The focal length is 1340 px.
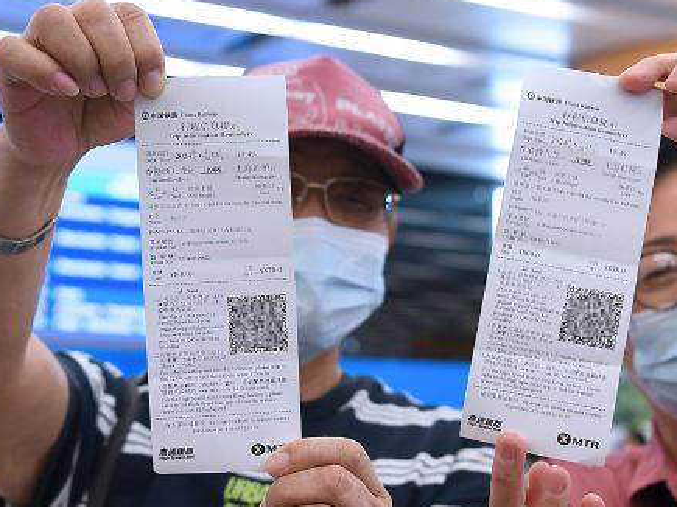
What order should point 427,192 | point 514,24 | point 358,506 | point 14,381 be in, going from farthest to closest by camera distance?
point 427,192, point 514,24, point 14,381, point 358,506

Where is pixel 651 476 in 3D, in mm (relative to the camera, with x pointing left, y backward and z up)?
(-387, -1641, -277)

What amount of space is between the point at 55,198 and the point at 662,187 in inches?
29.3

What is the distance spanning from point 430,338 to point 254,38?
3333mm

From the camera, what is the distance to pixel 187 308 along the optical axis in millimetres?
1188

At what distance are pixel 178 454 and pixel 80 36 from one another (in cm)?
38

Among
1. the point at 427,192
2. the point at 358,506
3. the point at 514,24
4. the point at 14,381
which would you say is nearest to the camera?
the point at 358,506

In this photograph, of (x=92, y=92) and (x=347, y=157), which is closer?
(x=92, y=92)

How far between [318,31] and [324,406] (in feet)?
25.2

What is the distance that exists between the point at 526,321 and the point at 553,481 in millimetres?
147

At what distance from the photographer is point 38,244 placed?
1421 millimetres

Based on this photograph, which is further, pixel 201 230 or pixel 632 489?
pixel 632 489

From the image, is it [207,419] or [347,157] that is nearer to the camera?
[207,419]

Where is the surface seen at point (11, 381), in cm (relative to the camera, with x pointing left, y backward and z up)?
(35, -147, -14)

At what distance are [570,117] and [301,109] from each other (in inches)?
16.2

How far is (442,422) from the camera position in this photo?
1.57m

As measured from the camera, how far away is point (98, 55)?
1222 millimetres

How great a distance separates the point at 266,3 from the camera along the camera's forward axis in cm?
866

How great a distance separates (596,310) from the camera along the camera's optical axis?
1197 mm

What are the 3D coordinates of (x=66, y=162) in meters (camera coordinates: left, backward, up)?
(0.27, -1.36, 0.09)

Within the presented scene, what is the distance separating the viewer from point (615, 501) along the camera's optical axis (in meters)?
1.64

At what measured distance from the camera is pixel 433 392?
36.7 ft

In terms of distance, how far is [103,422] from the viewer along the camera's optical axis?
1595mm
